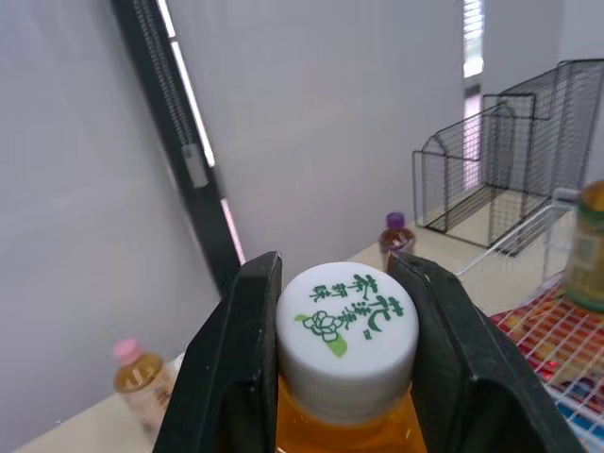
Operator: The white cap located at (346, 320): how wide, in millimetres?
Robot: roughly 27 millimetres
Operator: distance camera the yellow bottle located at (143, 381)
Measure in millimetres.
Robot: roughly 434 millimetres
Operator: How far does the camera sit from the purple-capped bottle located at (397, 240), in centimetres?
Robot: roughly 59.3 centimetres
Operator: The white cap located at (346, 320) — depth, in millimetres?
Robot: roughly 75 millimetres
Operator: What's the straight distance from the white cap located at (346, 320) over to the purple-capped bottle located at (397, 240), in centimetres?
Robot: roughly 53.7 centimetres
